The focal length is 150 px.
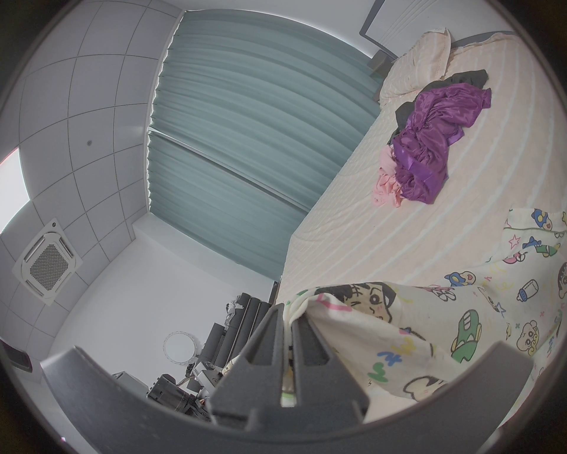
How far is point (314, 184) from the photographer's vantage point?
1.665 m

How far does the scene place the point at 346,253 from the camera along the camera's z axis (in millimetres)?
602

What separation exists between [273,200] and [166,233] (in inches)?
85.32

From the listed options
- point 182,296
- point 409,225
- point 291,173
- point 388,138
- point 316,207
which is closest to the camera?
point 409,225

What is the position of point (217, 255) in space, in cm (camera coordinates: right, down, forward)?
(-119.7, 51.5, 264.8)

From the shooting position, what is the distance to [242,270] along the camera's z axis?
8.817 feet

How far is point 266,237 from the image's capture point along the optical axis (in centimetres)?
226.8

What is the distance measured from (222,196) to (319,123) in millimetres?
1488

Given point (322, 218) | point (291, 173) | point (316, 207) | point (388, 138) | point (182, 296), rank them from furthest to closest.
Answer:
1. point (182, 296)
2. point (291, 173)
3. point (316, 207)
4. point (322, 218)
5. point (388, 138)

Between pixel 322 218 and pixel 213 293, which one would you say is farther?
pixel 213 293

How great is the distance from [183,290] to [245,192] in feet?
6.415

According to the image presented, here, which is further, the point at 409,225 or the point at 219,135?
the point at 219,135

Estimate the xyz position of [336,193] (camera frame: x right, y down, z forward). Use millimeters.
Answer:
(384, -242, 1041)

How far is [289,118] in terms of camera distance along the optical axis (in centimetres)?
130.6

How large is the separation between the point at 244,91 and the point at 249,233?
5.937ft

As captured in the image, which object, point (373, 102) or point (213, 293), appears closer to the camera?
point (373, 102)

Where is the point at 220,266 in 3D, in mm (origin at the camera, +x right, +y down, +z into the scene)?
(-1104, 696, 2546)

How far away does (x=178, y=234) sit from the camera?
2.530 m

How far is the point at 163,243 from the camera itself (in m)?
2.286

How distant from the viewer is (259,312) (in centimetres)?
224.1

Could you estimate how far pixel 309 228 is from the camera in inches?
49.54

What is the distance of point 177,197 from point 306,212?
202.2 centimetres

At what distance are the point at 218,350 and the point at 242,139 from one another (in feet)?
8.659
